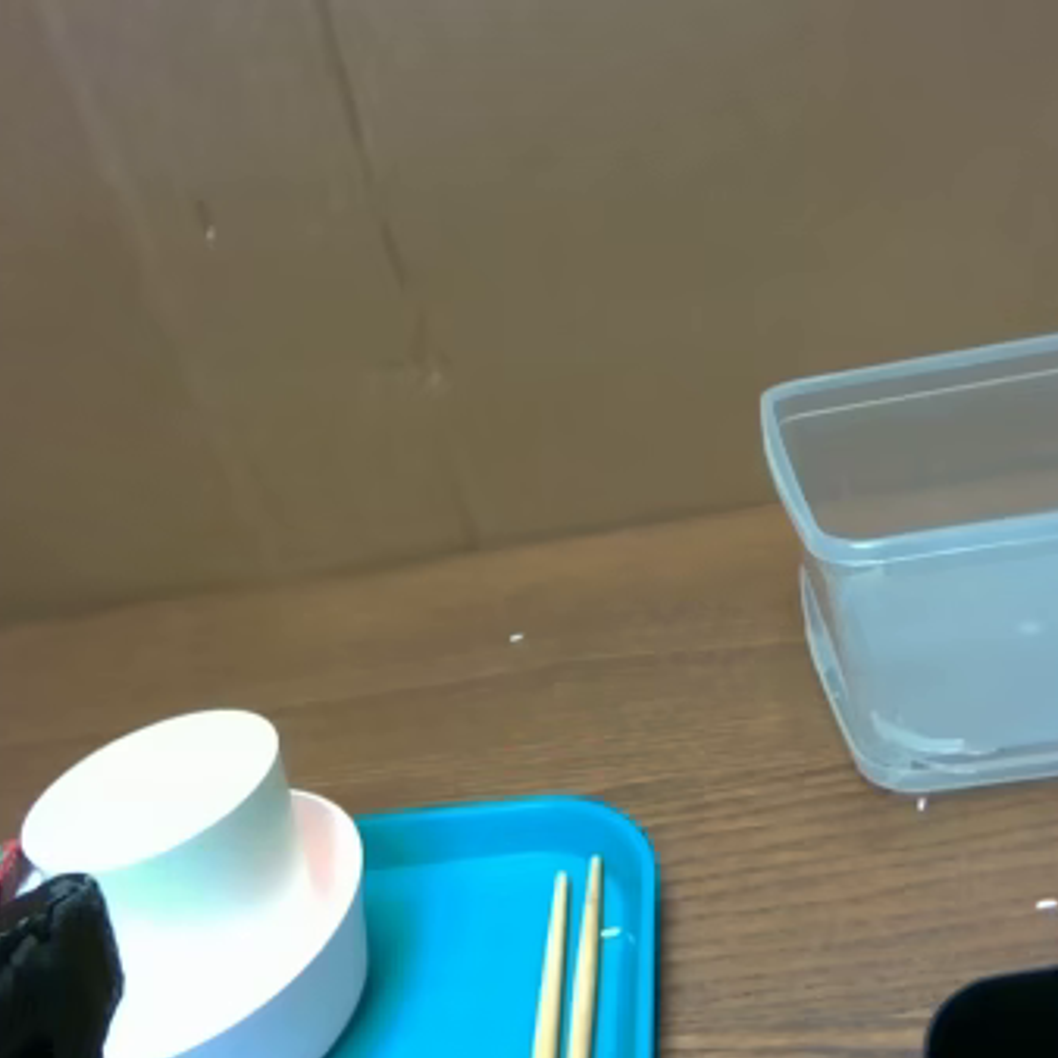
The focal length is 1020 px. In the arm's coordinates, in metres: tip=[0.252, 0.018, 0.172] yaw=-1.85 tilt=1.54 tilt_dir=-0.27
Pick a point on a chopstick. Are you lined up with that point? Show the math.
Chopstick: pixel (558, 903)
Spot straight below the gripper: below the picture
Gap right in the picture ≈ -0.050 m
Gap up in the picture ≈ 0.193 m
Picture right, in the arm's axes = (cos(yaw), sin(yaw)) = (cos(-1.85), sin(-1.85)) = (-0.276, -0.961)
Picture up, in the arm's axes = (-sin(yaw), cos(yaw)) = (0.961, -0.276)
Move = gap right × picture right + gap up × picture up = -0.050 × (-0.276, -0.961) + 0.193 × (0.961, -0.276) = (0.199, -0.005) m
Target = tip + move = (0.252, 0.018) + (0.199, -0.005) = (0.451, 0.013) m
Length of the move = √(0.199² + (-0.005)²) = 0.199 m
Lined up (within 0.02 m)? 0.199 ≥ 0.02, so no
